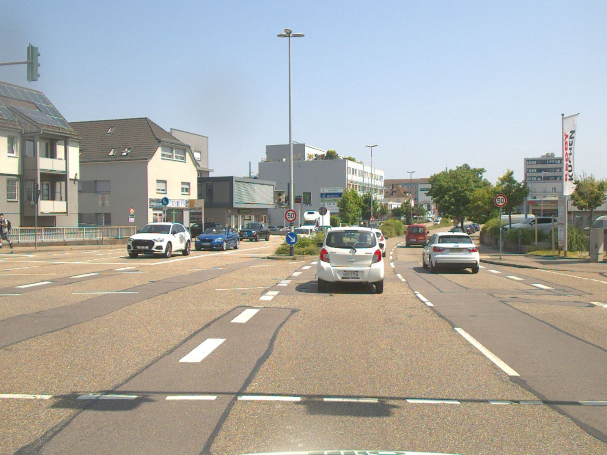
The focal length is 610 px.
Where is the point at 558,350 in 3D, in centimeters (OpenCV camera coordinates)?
(331, 152, 788)

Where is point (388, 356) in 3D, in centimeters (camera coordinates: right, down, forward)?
(103, 148, 739)

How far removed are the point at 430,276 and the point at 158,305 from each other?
1049cm

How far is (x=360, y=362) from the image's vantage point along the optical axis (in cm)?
710

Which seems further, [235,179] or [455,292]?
[235,179]

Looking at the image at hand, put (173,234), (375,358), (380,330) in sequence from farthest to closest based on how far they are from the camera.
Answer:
1. (173,234)
2. (380,330)
3. (375,358)

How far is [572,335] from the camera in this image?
895cm

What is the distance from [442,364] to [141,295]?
823 cm

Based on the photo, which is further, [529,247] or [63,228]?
[63,228]

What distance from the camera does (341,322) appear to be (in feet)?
33.1

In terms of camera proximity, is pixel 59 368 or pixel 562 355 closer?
pixel 59 368

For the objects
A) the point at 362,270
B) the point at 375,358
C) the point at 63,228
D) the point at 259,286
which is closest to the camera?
the point at 375,358

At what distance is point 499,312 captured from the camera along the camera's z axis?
37.3ft

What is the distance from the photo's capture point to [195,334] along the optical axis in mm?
8875

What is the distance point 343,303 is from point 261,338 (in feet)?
13.5

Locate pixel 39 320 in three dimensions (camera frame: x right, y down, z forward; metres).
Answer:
(-4.20, 1.41, 9.92)

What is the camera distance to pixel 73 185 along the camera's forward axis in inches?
2045

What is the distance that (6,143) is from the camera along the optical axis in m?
45.3

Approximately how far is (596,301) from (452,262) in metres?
7.88

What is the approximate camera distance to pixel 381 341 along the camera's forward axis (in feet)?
27.5

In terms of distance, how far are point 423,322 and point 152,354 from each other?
183 inches

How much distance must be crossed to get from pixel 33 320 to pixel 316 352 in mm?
4851

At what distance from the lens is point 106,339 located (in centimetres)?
845
